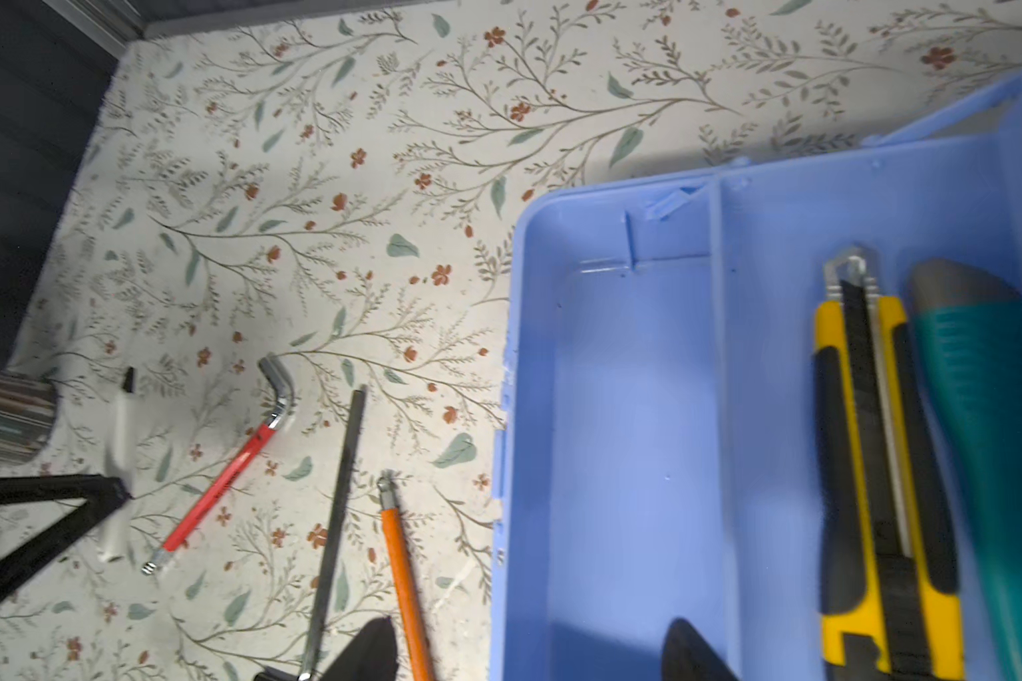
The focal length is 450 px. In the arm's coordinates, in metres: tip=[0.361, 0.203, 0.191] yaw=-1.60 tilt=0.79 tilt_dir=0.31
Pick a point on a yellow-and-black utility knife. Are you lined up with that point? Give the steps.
Yellow-and-black utility knife: at (891, 574)
Spot straight below the gripper: (618, 565)
Error right in the picture ≈ 0.100 m
Error up in the picture ≈ 0.007 m (measured parallel to the ground, though from here the point appears below the landing spot)
Picture right, in the arm's axes = (cos(yaw), sin(yaw)) = (cos(-1.60), sin(-1.60)) = (-0.029, -1.000)
Picture up, in the arm's axes = (-sin(yaw), cos(yaw)) = (1.000, -0.029)
Move = error right * picture right + error up * picture up = 0.100 * (-0.029, -1.000) + 0.007 * (1.000, -0.029) = (0.004, -0.100) m
Target = tip + move = (0.361, 0.203) + (0.004, -0.100) = (0.365, 0.103) m
Distance to move = sqrt(0.004^2 + (-0.100)^2) = 0.100 m
Lined up (within 0.02 m)? 0.100 >= 0.02, so no
